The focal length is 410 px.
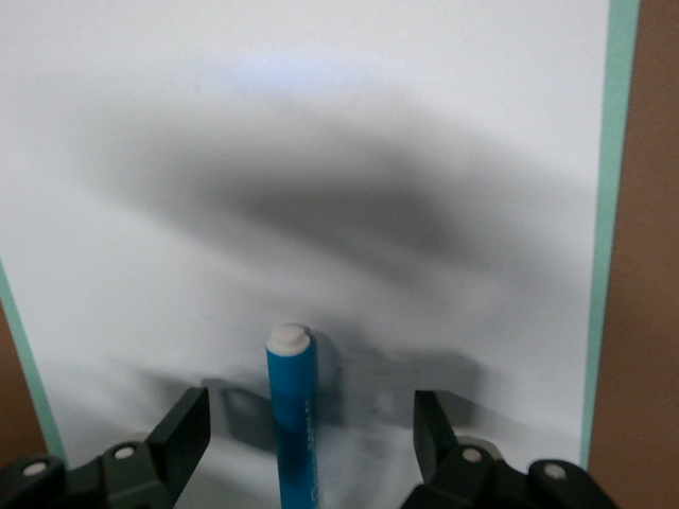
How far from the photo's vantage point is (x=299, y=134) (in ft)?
0.434

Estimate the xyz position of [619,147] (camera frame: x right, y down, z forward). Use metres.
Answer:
(0.088, -0.034, 0.129)

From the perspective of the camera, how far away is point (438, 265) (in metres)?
0.141

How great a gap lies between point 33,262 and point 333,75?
0.128 m

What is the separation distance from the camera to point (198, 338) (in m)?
0.154

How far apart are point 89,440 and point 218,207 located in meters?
0.118

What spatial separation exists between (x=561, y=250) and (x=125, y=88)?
0.153 meters

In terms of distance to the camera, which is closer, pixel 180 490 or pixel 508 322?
pixel 180 490

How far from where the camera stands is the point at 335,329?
0.150 metres

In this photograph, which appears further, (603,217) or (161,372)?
(161,372)

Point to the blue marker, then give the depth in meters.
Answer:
(292,425), 0.146 meters

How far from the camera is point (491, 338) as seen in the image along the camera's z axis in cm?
14.8

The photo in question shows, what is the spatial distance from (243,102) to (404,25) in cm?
5.5

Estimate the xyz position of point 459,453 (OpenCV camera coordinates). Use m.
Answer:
(0.032, 0.053, 0.109)

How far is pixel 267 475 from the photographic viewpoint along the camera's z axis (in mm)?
170

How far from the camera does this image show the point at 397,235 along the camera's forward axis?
0.457 feet

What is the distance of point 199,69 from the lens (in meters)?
0.129
